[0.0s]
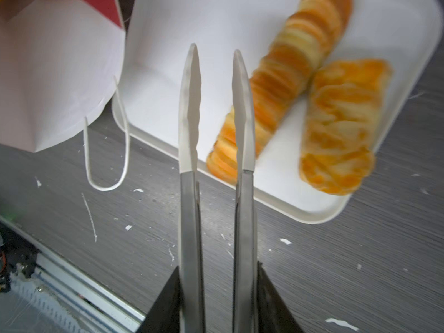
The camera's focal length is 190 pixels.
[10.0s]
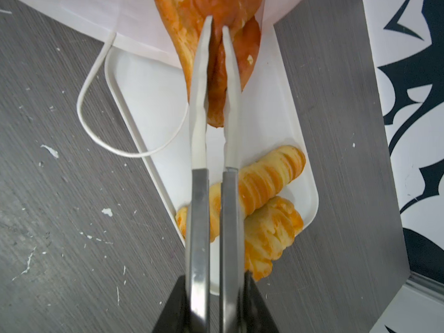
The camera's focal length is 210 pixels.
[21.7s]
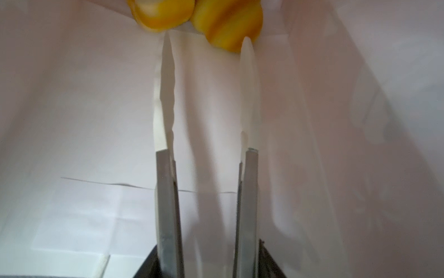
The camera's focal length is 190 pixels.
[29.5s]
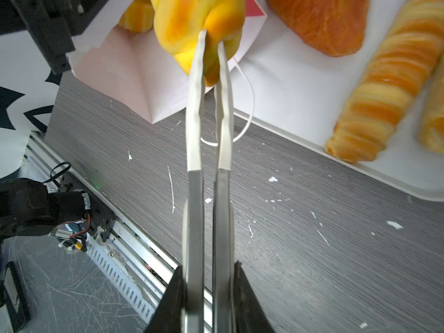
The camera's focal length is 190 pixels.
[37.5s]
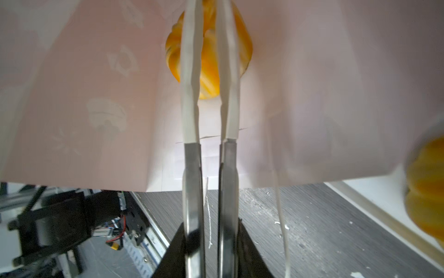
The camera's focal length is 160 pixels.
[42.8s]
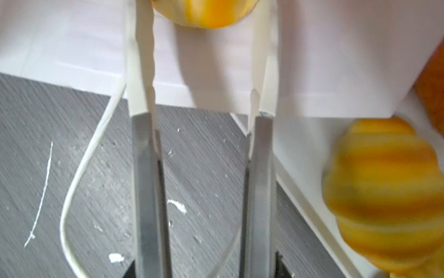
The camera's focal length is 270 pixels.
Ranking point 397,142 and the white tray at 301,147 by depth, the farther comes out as the white tray at 301,147.
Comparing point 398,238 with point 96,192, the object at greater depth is point 96,192.
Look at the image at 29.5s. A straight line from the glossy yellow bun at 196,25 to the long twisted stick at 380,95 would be 8 inches long.
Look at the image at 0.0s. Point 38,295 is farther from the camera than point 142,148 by 3 inches.
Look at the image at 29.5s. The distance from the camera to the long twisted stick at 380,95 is 8 inches.
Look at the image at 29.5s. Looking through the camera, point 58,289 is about 17 inches away.
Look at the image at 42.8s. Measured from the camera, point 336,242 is 8 inches away.
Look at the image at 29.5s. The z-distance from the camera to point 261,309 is 3 inches.
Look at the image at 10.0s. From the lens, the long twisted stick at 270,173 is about 11 inches away.
